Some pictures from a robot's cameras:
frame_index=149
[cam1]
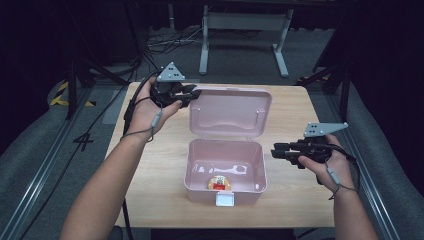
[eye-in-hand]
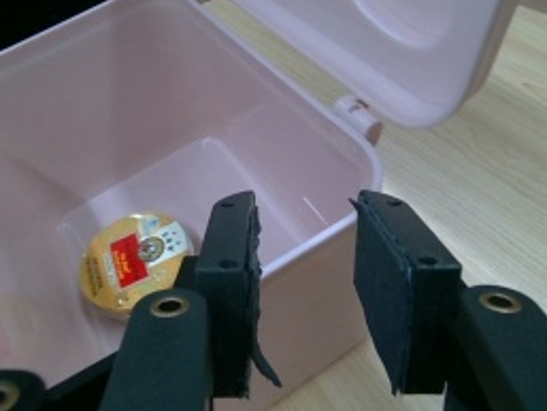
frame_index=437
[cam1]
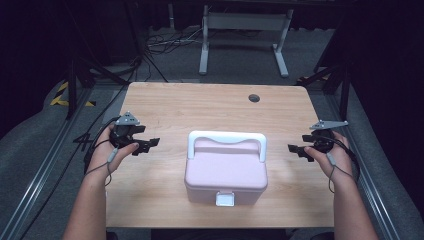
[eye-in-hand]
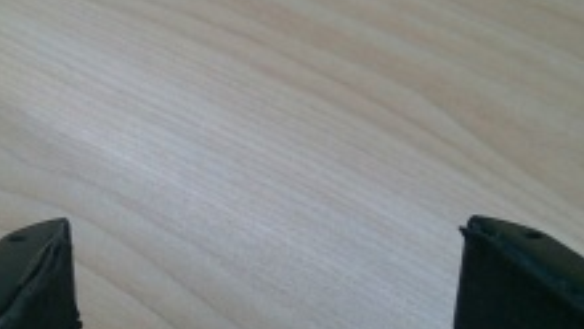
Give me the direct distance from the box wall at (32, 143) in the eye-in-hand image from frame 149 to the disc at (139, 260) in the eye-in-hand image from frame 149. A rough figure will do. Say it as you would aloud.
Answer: eleven centimetres
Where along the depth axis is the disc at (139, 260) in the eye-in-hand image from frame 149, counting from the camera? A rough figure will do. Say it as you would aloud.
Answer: twenty-eight centimetres
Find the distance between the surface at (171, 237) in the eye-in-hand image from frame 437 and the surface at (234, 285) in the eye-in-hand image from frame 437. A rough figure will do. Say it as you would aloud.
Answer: three centimetres
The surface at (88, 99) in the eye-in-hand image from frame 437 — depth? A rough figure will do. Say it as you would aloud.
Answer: twenty-two centimetres
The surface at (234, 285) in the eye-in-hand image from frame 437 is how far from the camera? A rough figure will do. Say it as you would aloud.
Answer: eighteen centimetres
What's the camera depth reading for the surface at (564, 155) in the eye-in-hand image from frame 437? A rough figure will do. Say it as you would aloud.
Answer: twenty-one centimetres
